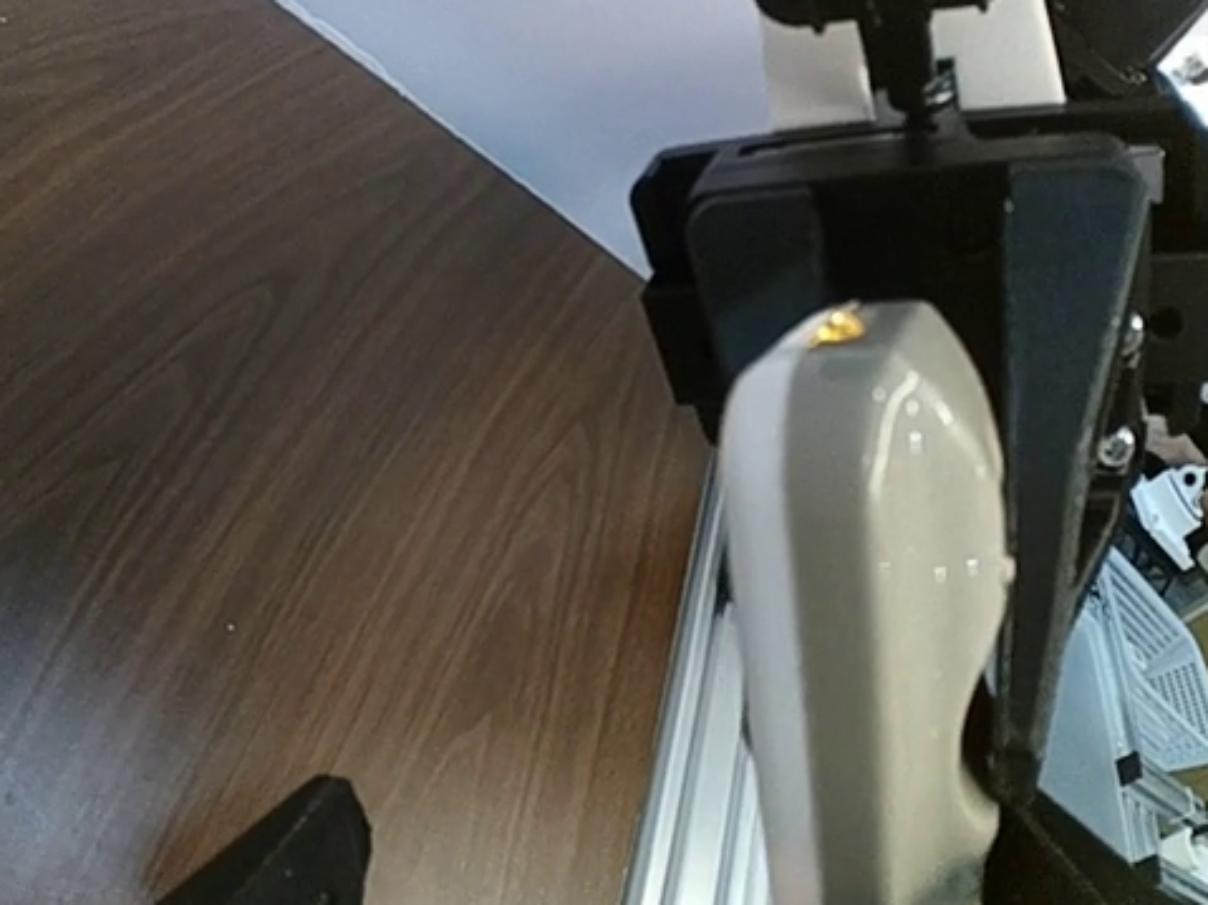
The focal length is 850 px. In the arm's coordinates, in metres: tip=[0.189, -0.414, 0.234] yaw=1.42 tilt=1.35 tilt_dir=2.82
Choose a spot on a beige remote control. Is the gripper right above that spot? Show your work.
Beige remote control: pixel (868, 596)
Where the gripper would land: (670, 833)
Gap right in the picture ≈ -0.018 m (measured parallel to the ground, though from here the point appears right of the landing spot)
Gap up in the picture ≈ 0.000 m
Picture right, in the arm's axes = (cos(yaw), sin(yaw)) = (cos(1.42), sin(1.42)) = (0.150, 0.989)
Picture up, in the arm's axes = (-sin(yaw), cos(yaw)) = (-0.989, 0.150)
Move = gap right × picture right + gap up × picture up = -0.018 × (0.150, 0.989) + 0.000 × (-0.989, 0.150) = (-0.003, -0.018) m
New position = tip + move = (0.189, -0.414) + (-0.003, -0.018) = (0.186, -0.432) m
Length of the move = √((-0.003)² + (-0.018)²) = 0.018 m
Lined up (within 0.02 m)? 0.018 < 0.02, so yes
